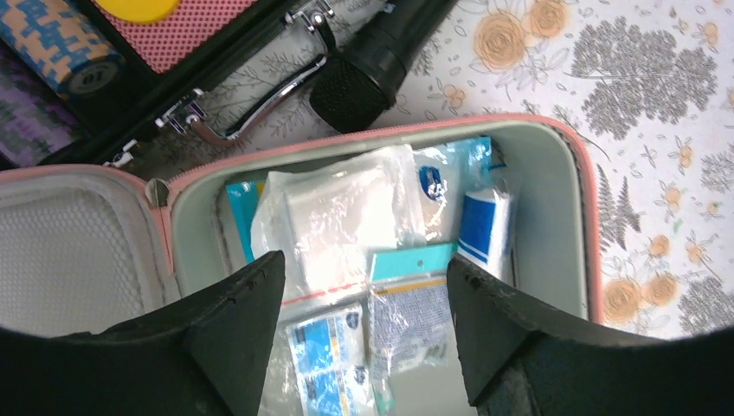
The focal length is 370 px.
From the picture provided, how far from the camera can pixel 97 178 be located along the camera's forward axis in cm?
16.2

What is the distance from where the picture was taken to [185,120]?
0.21 m

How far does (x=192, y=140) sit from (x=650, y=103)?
347 millimetres

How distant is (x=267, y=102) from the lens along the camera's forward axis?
0.24 metres

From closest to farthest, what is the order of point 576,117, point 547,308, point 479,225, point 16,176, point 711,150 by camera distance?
1. point 547,308
2. point 16,176
3. point 479,225
4. point 576,117
5. point 711,150

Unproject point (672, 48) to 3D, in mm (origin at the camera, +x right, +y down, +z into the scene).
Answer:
(239, -128, 290)

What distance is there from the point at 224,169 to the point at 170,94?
0.07 m

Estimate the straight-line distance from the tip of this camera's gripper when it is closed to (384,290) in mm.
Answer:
97

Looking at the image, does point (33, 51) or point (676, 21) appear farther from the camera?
point (676, 21)

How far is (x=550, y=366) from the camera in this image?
0.207 ft

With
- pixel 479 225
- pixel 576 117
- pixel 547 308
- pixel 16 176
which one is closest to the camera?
pixel 547 308

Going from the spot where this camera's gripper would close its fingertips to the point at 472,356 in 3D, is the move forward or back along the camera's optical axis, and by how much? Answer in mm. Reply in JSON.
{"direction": "back", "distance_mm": 39}

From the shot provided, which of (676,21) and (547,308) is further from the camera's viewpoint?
(676,21)

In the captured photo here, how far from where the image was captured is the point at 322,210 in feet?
0.72

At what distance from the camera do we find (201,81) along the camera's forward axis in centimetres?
21.0

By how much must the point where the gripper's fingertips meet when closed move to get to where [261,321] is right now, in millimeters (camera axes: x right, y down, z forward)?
(-32, 16, -32)

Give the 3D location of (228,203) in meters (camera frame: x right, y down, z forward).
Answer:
(-0.092, -0.006, 0.244)

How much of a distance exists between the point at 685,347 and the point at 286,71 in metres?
0.25

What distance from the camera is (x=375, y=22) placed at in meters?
0.22

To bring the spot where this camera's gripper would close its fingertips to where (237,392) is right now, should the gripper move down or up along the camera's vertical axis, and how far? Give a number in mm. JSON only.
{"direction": "down", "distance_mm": 28}

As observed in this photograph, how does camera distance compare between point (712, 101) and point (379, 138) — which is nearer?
point (379, 138)

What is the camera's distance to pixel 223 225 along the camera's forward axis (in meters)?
0.25

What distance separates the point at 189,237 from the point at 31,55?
0.392ft

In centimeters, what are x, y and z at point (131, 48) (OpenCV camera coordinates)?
(-13.6, -9.4, 21.1)

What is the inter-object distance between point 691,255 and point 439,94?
26.6cm

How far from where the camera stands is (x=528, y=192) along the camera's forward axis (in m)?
0.25

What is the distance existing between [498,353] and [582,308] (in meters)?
0.16
